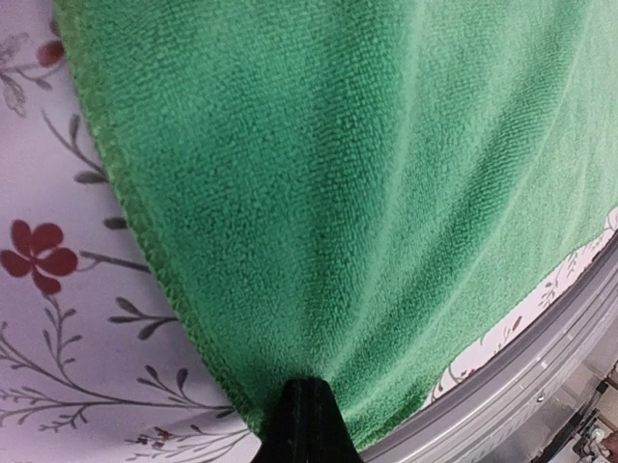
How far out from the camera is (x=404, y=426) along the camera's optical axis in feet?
0.50

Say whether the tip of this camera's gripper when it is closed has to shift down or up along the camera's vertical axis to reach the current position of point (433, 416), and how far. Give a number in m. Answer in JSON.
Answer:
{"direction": "down", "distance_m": 0.055}

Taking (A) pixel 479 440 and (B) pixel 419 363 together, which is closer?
(B) pixel 419 363

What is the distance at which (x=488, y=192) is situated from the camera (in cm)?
9.2

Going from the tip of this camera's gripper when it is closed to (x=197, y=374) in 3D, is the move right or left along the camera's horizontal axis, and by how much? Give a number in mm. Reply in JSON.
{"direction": "left", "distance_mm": 30}

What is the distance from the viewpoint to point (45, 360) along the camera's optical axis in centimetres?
6.3

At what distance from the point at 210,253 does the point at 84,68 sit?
0.05 meters

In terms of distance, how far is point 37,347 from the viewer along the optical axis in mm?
61

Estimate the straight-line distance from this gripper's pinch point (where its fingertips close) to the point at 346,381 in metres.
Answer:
0.01

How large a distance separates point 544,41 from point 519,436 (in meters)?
0.37

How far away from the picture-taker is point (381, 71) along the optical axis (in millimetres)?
66

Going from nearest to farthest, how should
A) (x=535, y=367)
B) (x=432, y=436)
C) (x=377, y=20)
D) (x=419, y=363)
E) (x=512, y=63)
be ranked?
(x=377, y=20) → (x=512, y=63) → (x=419, y=363) → (x=432, y=436) → (x=535, y=367)

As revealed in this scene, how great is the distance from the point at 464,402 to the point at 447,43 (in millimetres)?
183

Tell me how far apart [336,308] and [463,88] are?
6.9 centimetres

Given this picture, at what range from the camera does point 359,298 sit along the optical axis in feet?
0.28

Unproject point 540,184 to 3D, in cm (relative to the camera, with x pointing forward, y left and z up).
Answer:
(10.4, -9.1, 1.6)

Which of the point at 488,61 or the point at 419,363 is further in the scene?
the point at 419,363

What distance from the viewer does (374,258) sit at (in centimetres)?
8.3

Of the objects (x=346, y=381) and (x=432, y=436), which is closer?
(x=346, y=381)

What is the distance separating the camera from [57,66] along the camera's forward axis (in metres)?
0.05

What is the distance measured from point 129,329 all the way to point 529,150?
0.13 m

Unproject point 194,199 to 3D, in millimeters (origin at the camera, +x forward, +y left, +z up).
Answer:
(64, 23, 6)

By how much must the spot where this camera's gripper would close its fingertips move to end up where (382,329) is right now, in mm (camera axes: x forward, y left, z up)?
(1, -23, 21)

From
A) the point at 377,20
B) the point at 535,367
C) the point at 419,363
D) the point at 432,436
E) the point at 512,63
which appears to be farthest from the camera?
the point at 535,367

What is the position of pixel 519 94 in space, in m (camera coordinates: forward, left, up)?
(0.087, -0.070, 0.044)

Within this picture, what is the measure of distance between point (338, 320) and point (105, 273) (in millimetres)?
59

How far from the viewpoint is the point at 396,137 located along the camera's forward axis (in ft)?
0.24
